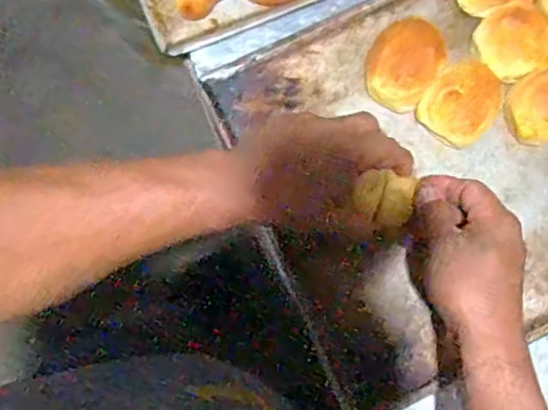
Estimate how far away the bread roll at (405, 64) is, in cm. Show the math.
Opposite edges: (430, 23), (375, 101)
Actual span ≈ 8.4 cm
Span in pixels = √((430 - 375)² + (101 - 23)²) = 95 px
Focal length ≈ 610 px
Depth = focal length × actual span / span in pixels = 610 × 8.4 / 95 = 53.9 cm
